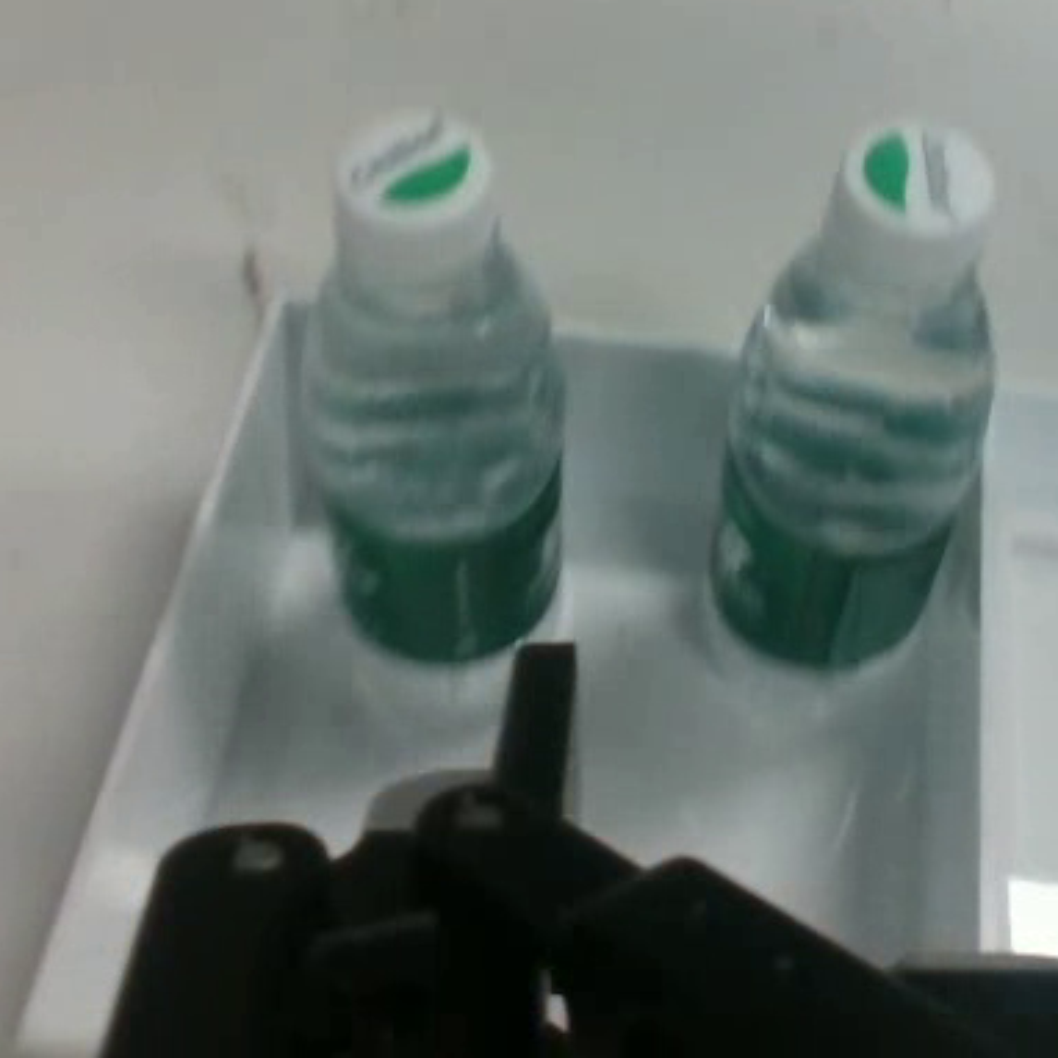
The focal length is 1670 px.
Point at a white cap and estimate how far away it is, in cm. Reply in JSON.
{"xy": [912, 200], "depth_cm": 32.8}
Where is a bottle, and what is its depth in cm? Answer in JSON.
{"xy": [868, 353], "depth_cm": 35.3}
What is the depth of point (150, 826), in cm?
38.0
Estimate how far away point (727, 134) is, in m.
0.591
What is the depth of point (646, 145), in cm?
58.5
